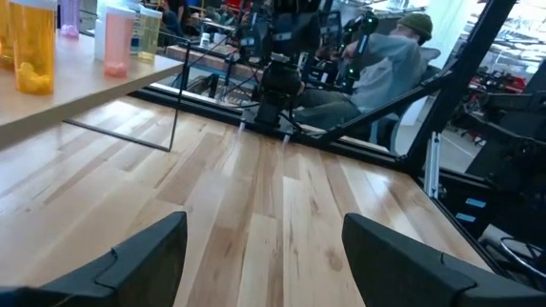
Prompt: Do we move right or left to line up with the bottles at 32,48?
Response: left

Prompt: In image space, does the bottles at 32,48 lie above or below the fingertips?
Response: above

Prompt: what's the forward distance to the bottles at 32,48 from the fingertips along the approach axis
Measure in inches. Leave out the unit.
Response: 5

